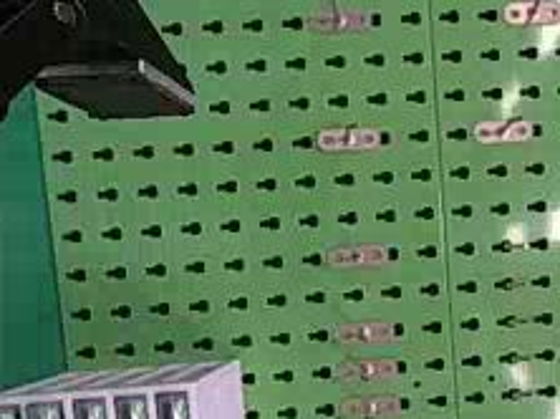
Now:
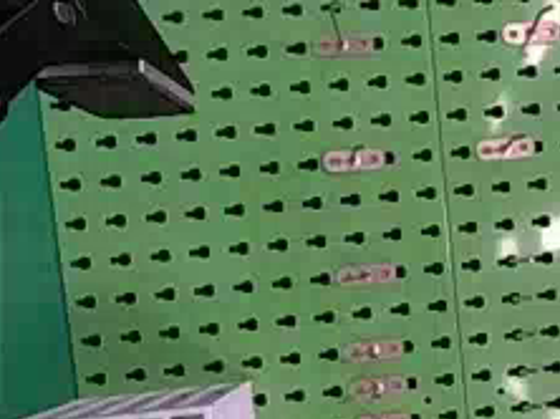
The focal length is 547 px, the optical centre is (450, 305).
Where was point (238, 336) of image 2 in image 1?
[228, 315]
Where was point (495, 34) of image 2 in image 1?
[496, 13]
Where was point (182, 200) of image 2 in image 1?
[175, 175]
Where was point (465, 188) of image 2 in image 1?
[461, 170]
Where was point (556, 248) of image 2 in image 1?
[552, 235]
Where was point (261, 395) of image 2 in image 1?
[250, 374]
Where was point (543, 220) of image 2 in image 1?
[540, 206]
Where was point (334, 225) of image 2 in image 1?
[327, 205]
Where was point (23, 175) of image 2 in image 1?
[14, 145]
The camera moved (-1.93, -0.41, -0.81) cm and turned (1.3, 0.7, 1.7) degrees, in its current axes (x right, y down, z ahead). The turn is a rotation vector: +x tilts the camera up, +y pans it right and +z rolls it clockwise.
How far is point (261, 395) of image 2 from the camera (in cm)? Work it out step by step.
Match in image 1: (250, 374)
Lens distortion: small
Without the rotation = (250, 374) rotated by (-1.3, -0.7, -1.7) degrees = (244, 393)
Parallax in x = 244 - 261 = -17 px
Pixels from centre = 244 - 450 = -206 px
Depth = (focal length × move right - pixels from centre × move ahead) / parallax = (547 × (-1.93) - (-206) × (-0.81)) / (-17) = (-1055.71 - 166.86) / (-17) = -1222.57 / (-17) = 71.9 cm
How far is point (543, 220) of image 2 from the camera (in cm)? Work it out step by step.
Match in image 1: (540, 206)
Lens distortion: small
Without the rotation = (540, 206) rotated by (-1.3, -0.7, -1.7) degrees = (530, 216)
Parallax in x = 530 - 543 = -13 px
Pixels from centre = 530 - 450 = 80 px
Depth = (focal length × move right - pixels from centre × move ahead) / parallax = (547 × (-1.93) - 80 × (-0.81)) / (-13) = (-1055.71 - (-64.8)) / (-13) = -990.91 / (-13) = 76.2 cm
